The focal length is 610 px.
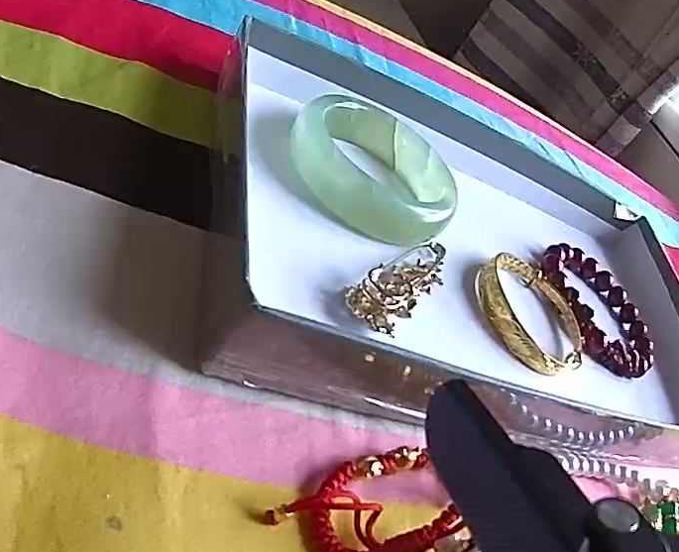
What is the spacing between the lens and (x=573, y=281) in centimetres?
31.8

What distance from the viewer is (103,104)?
21.1 cm

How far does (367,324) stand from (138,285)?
76 millimetres

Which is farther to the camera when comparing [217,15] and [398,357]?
[217,15]

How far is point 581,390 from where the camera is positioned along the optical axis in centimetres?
25.5

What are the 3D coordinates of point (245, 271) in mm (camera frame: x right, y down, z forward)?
(-22, -1, 145)

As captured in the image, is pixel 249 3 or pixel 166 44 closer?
pixel 166 44

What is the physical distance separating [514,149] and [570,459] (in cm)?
17.5

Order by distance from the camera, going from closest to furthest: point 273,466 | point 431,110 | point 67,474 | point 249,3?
point 67,474 < point 273,466 < point 431,110 < point 249,3

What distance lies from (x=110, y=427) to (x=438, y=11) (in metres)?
1.184

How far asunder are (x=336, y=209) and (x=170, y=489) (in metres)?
0.127

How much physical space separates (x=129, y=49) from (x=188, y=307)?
0.462ft

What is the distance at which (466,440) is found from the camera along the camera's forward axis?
0.103 m

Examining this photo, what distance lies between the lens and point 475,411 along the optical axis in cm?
10.5

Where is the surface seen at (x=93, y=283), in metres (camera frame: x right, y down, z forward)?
(-0.067, 0.003, 0.159)

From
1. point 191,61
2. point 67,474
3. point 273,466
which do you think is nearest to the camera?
point 67,474

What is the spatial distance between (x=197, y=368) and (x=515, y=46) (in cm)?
87.2

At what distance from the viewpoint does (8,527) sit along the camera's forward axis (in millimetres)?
108

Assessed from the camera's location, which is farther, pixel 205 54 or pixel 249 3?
pixel 249 3

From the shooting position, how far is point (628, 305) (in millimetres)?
320

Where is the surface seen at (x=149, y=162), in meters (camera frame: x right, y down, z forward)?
(-0.066, -0.040, 0.204)

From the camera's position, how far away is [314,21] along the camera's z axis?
14.94 inches

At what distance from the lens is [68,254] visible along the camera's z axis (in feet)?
0.528
